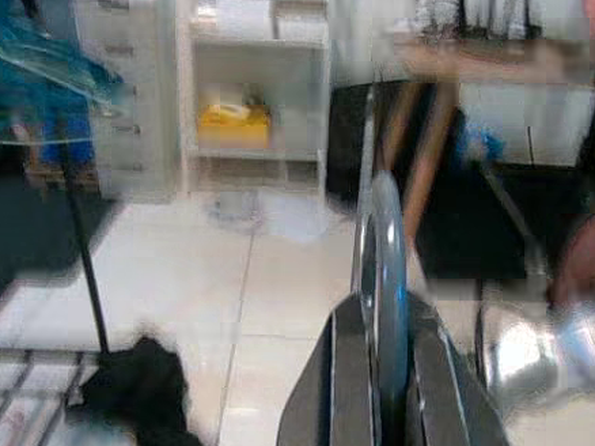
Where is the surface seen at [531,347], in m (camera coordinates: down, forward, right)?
(0.096, 0.420, 0.181)

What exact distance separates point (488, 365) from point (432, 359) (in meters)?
0.390

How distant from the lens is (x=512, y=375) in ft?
1.378

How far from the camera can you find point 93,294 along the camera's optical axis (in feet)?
3.736

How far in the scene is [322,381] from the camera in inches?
3.20

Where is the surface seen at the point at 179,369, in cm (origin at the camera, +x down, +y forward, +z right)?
(31.8, 124.4, -25.4)

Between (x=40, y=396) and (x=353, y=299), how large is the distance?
131.0cm

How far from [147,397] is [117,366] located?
0.286ft

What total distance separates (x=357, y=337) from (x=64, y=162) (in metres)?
1.036

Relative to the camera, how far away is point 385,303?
3.33 inches

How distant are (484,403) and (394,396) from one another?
13 millimetres

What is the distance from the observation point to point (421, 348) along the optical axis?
0.269 ft

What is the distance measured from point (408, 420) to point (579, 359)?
14.90 inches

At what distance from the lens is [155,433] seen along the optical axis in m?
1.131

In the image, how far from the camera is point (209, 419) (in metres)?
1.221

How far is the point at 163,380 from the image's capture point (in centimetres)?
118.2

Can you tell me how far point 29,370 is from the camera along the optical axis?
1154 mm

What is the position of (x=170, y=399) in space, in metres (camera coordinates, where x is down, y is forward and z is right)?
(0.365, 1.186, -0.262)
